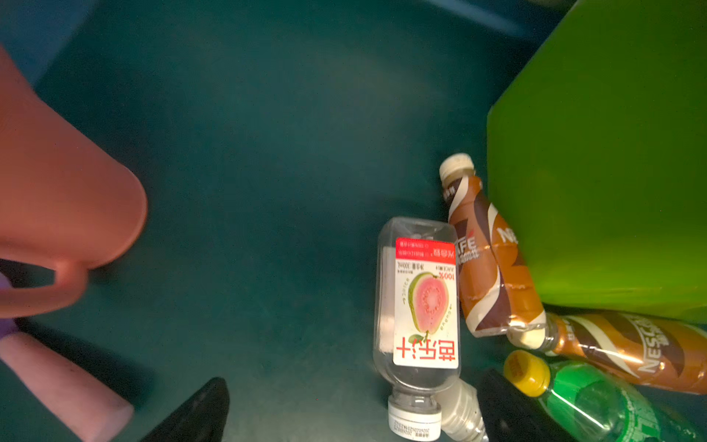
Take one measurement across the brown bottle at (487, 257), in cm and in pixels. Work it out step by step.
True span ≈ 16.1 cm
Edges: (456, 154), (509, 329)
Span in pixels = √((509 − 456)² + (329 − 154)²) = 183 px
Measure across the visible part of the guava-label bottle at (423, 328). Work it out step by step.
True span ≈ 6.6 cm
Edges: (374, 329), (458, 328)
Span in pixels = √((458 − 374)² + (329 − 328)²) = 84 px
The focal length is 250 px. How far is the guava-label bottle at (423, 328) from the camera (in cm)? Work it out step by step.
Depth = focal length × true span / span in pixels = 250 × 6.6 / 84 = 19.6 cm
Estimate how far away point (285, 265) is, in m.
0.229
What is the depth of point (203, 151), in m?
0.242
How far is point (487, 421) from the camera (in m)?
0.085
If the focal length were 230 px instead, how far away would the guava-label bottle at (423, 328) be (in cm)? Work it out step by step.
Depth = focal length × true span / span in pixels = 230 × 6.6 / 84 = 18.1 cm
